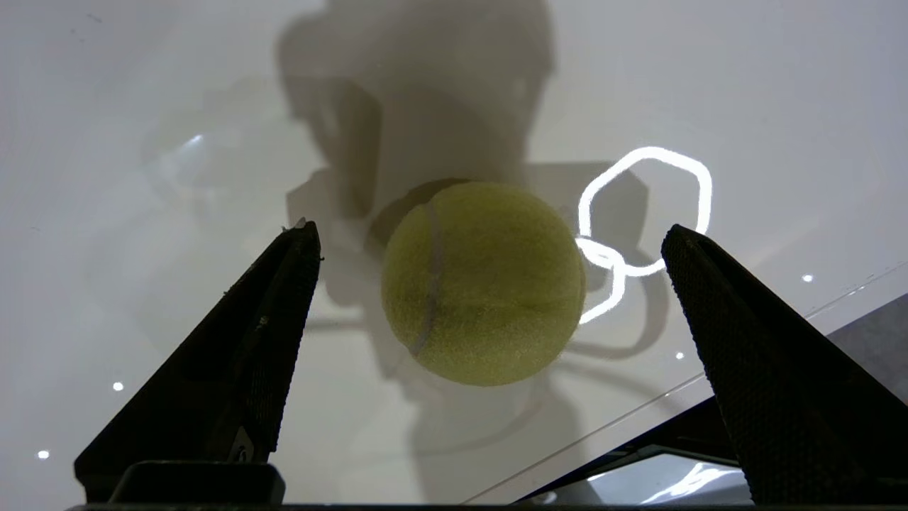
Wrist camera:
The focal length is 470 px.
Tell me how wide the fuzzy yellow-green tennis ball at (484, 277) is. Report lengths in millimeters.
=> 56 mm
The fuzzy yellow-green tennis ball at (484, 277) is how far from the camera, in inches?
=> 4.7 in
